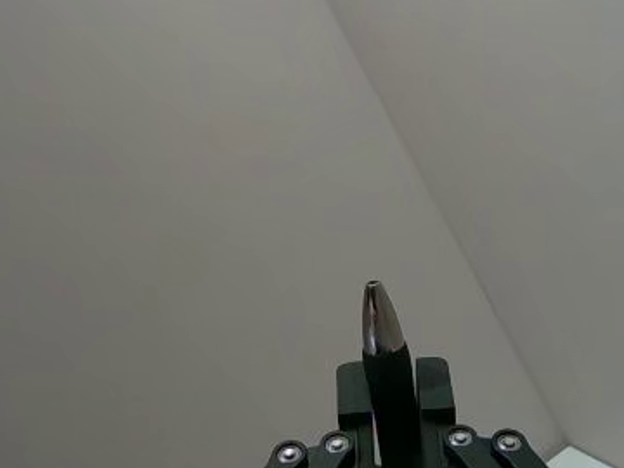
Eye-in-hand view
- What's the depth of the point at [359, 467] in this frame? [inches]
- 5.3 inches
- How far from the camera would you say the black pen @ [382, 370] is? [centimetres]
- 14.3 centimetres
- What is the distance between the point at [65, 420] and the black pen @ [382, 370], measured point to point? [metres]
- 0.552 metres
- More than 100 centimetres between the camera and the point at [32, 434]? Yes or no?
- no
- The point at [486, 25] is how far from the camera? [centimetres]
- 47.7 centimetres
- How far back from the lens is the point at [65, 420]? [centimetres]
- 62.9 centimetres
